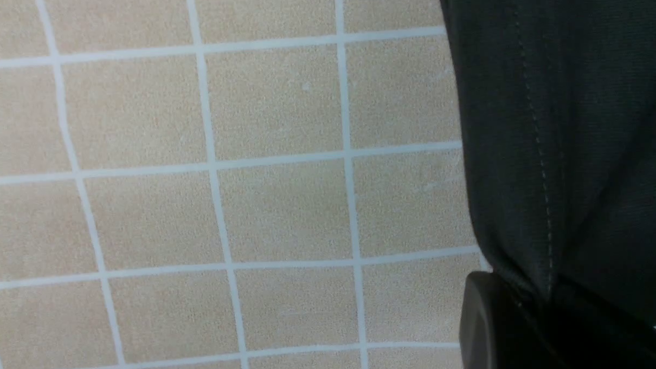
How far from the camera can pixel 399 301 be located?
195 millimetres

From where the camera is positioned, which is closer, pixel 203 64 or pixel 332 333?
pixel 203 64

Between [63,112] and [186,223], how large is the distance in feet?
0.187

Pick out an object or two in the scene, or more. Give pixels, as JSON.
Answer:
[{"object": "shirt", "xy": [561, 123]}]

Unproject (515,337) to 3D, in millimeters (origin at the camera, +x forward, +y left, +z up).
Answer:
(90, -34, -28)

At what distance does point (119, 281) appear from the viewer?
18.7cm

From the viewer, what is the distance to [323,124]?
17.6 centimetres

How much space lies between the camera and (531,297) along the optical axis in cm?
10.2

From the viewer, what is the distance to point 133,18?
0.538ft

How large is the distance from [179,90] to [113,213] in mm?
52

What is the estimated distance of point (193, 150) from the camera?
0.578 ft

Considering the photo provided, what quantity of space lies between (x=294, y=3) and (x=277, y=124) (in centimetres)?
4.1

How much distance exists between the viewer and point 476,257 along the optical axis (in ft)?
0.630

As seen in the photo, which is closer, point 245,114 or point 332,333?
point 245,114

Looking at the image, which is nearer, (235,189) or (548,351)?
(548,351)

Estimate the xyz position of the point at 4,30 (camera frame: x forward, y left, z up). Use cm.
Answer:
(16.3, 10.8, 5.1)

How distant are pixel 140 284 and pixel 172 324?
0.068 feet

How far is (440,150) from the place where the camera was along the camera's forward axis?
0.180 metres
